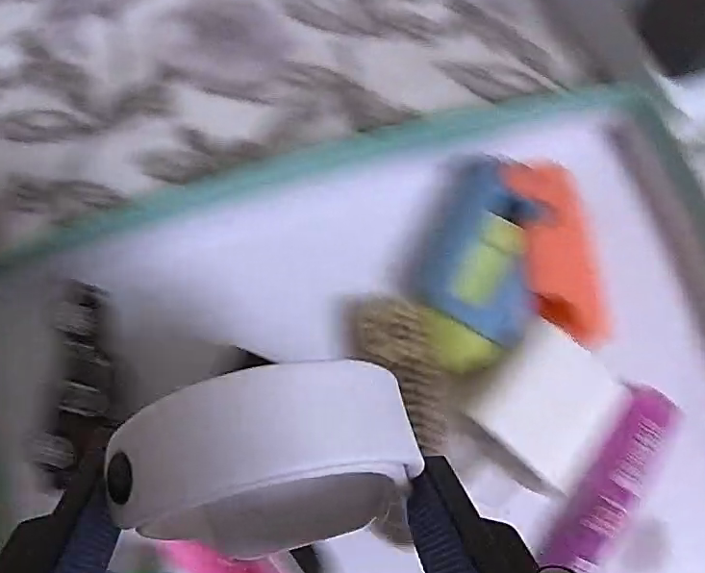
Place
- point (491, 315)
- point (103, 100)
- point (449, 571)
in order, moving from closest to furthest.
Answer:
1. point (449, 571)
2. point (491, 315)
3. point (103, 100)

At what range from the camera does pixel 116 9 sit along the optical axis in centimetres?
26.7

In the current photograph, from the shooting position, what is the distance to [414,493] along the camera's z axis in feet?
0.380

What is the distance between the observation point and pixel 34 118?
0.800 ft

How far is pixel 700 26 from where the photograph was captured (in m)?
0.197

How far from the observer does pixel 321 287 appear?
0.219 metres

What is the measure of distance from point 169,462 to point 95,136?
19.7 cm

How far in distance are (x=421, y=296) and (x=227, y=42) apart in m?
0.154

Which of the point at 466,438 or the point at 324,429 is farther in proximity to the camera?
the point at 466,438

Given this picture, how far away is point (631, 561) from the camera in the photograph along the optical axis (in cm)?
18.9

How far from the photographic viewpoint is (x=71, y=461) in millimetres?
163

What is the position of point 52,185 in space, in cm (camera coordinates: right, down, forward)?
(-12.9, -4.6, 23.1)

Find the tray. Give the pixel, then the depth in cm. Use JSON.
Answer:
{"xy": [297, 171], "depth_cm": 20.9}

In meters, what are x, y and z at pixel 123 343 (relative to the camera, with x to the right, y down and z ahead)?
(-0.085, 0.021, 0.208)

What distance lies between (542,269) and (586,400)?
4.9cm

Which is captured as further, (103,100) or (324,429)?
(103,100)

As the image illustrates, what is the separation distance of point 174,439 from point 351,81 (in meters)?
0.202

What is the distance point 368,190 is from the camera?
0.761 feet
